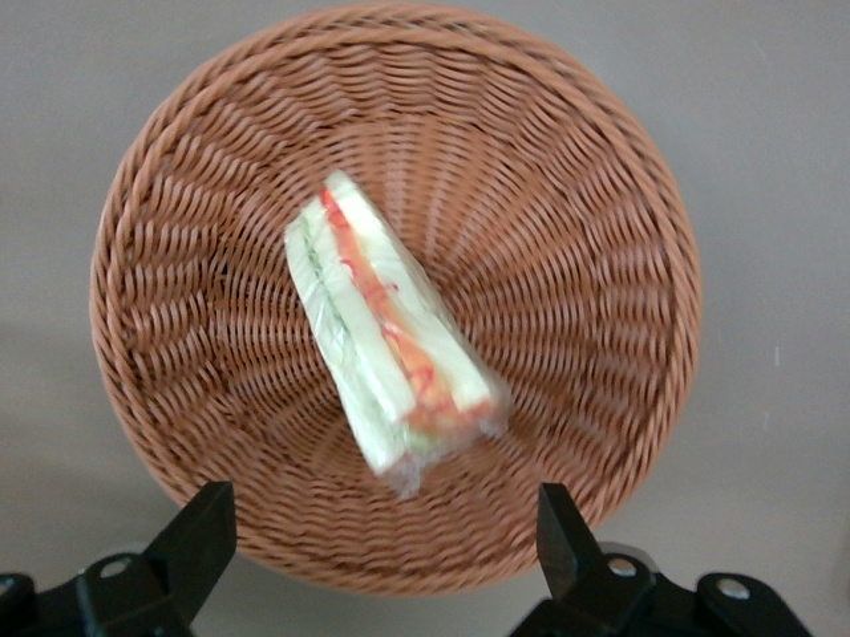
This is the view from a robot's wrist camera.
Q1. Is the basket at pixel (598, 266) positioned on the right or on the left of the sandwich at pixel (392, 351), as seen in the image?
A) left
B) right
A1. B

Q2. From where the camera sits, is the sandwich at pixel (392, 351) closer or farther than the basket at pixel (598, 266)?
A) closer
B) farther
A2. A

